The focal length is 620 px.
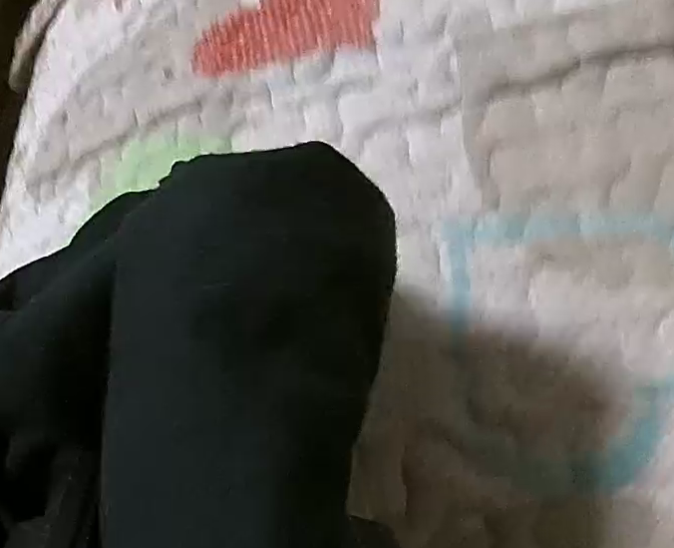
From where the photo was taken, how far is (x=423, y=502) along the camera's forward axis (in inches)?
6.48

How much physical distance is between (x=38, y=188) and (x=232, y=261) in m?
0.237

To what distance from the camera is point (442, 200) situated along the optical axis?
0.201 metres

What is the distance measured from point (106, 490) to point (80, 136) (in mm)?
241

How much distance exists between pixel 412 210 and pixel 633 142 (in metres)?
0.080

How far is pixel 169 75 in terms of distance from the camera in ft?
0.908

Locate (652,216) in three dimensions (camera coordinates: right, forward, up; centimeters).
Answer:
(9.9, 17.2, 1.8)

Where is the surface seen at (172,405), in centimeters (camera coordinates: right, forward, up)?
(-2.7, 9.8, -2.2)

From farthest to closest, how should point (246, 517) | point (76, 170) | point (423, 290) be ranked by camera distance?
point (76, 170) → point (423, 290) → point (246, 517)

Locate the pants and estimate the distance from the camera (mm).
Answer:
(244, 340), 103 mm

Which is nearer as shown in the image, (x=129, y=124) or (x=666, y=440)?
(x=666, y=440)

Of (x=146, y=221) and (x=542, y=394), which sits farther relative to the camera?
(x=542, y=394)

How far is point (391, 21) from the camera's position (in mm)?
237

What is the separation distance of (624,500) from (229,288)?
0.396 ft

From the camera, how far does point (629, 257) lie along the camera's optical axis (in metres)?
0.171

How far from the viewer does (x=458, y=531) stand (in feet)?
0.517

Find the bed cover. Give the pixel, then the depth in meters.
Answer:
[603, 71], 0.195 meters

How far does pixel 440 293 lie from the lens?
0.189 m

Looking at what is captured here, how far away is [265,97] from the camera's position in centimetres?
24.6
